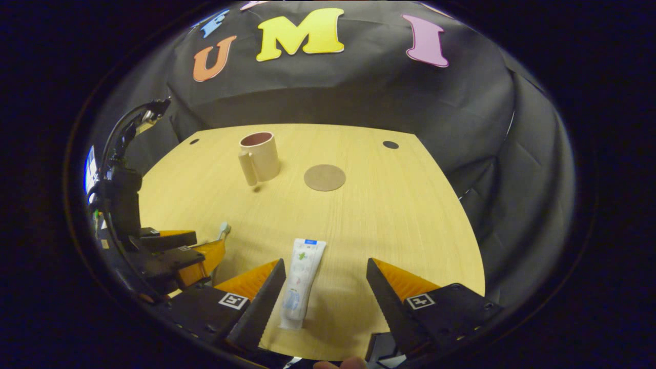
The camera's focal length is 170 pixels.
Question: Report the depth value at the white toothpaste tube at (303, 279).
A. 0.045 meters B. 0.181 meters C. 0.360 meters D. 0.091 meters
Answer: B

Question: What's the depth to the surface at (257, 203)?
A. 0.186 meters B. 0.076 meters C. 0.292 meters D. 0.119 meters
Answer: C

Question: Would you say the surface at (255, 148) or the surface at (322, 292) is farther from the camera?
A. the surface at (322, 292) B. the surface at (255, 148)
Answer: B

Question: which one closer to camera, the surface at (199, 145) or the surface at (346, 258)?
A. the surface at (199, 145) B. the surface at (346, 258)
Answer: B

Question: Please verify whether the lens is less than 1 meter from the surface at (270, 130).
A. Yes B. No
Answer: A

